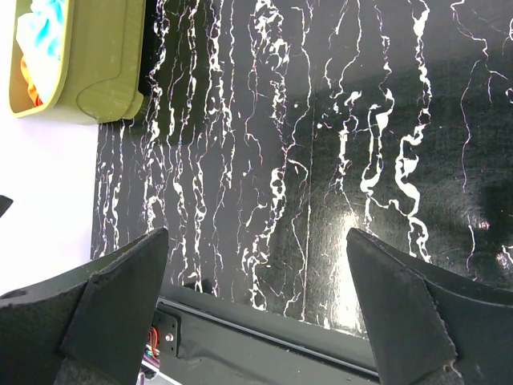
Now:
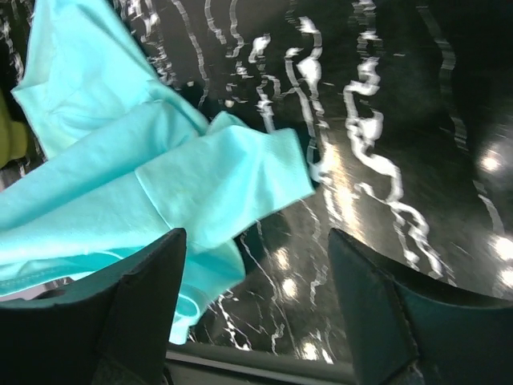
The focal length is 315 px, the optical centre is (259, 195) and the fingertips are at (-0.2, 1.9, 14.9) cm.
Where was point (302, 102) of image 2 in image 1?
[371, 138]
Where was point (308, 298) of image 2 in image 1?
[328, 275]
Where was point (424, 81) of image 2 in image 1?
[452, 146]
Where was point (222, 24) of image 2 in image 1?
[333, 76]
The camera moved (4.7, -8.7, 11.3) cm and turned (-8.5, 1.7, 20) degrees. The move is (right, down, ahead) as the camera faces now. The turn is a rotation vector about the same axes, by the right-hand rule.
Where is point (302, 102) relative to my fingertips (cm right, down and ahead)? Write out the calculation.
In image 1: (371, 138)
Lens distortion: small
With the camera's turn undone = (371, 138) rotated by (8.5, -1.7, -20) degrees = (330, 54)
Disparity in y = 54 - 102 = -48 px
Pixels from centre = 54 - 195 = -141 px
Depth = (focal length * move down - pixels from centre * move ahead) / disparity = (315 * (-8.7) - (-141) * 11.3) / (-48) = (-2740.5 - (-1593.3)) / (-48) = -1147.2 / (-48) = 23.9 cm
Right of the camera = (x - centre x) * depth / focal length = (302 - 259) * 23.9 / 315 = 3.3 cm
Down from the camera = (y - centre y) * depth / focal length = (102 - 195) * 23.9 / 315 = -7.1 cm
From the fingertips = (right, down, depth) - fingertips = (3.3, -7.1, 23.9) - (-0.2, 1.9, 14.9) = (3.5, -9.0, 9.0) cm
Between the fingers? no
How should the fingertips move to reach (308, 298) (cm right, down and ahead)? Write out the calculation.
In image 1: (328, 275)
Lens distortion: small
With the camera's turn undone = (328, 275) rotated by (8.5, -1.7, -20) degrees = (332, 201)
Disparity in y = 201 - 298 = -97 px
Pixels from centre = 201 - 195 = 6 px
Depth = (focal length * move down - pixels from centre * move ahead) / disparity = (315 * (-8.7) - 6 * 11.3) / (-97) = (-2740.5 - 67.8) / (-97) = -2808.3 / (-97) = 29.0 cm
Right of the camera = (x - centre x) * depth / focal length = (308 - 259) * 29.0 / 315 = 4.5 cm
Down from the camera = (y - centre y) * depth / focal length = (298 - 195) * 29.0 / 315 = 9.5 cm
From the fingertips = (right, down, depth) - fingertips = (4.5, 9.5, 29.0) - (-0.2, 1.9, 14.9) = (4.7, 7.6, 14.1) cm
Between the fingers? no
